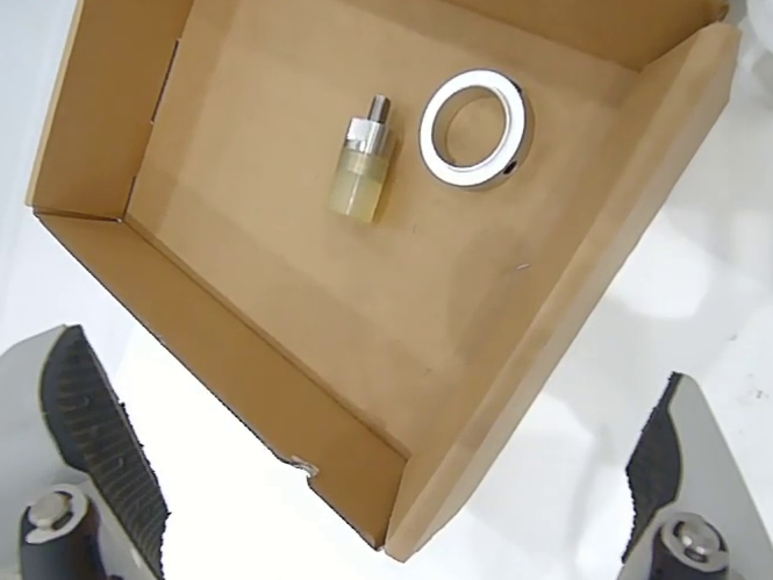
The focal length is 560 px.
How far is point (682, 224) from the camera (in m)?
0.215
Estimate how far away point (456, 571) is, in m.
0.281
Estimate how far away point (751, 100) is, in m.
0.199
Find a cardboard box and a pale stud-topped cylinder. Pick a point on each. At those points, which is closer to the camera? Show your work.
Cardboard box: at (114, 73), depth ≈ 33.8 cm
Pale stud-topped cylinder: at (360, 172), depth ≈ 26.9 cm
Comparison: 26.9 < 33.8
Closer: pale stud-topped cylinder
